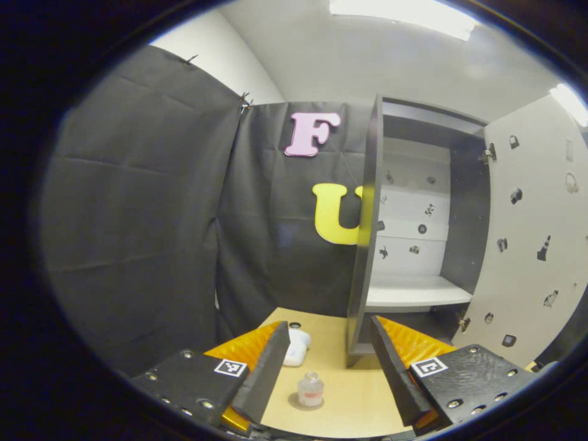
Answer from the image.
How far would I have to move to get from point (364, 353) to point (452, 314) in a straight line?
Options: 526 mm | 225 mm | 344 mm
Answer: 344 mm
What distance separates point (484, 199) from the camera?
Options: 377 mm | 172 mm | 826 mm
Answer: 377 mm
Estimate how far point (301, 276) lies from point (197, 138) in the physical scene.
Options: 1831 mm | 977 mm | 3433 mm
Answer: 977 mm
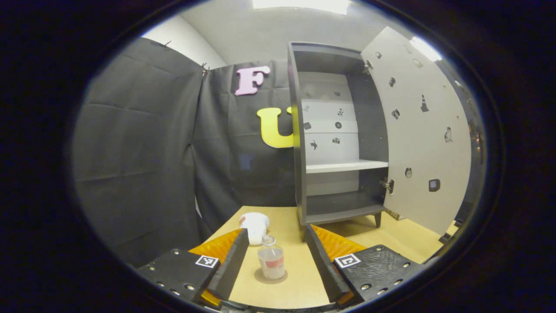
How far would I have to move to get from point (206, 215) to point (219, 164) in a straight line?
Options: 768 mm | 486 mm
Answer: 486 mm
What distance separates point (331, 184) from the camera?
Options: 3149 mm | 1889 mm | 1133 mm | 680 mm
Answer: 680 mm
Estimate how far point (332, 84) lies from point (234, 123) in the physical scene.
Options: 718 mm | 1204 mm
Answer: 718 mm
